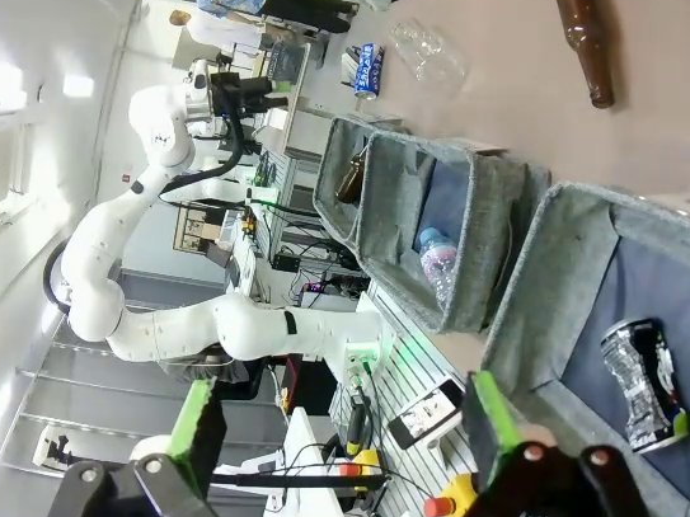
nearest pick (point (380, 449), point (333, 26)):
Point (380, 449)
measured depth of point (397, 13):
38.2 in
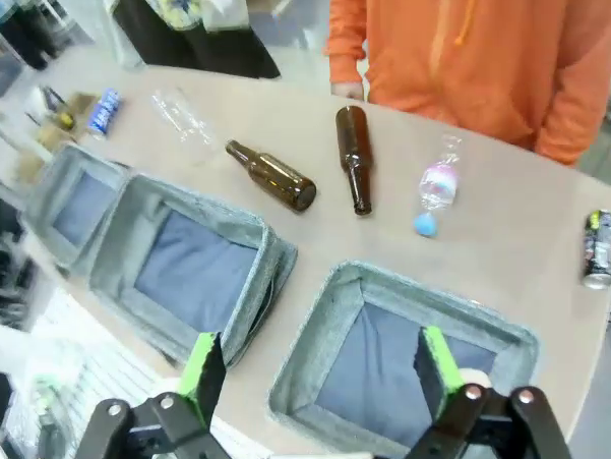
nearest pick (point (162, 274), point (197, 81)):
Point (162, 274)
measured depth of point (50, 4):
125.5 in
